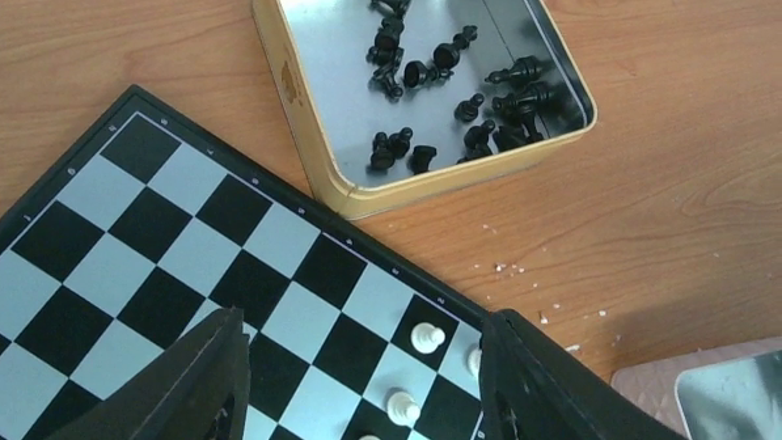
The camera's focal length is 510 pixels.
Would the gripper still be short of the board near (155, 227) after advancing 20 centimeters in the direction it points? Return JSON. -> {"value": false}
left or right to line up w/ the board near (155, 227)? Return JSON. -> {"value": "left"}
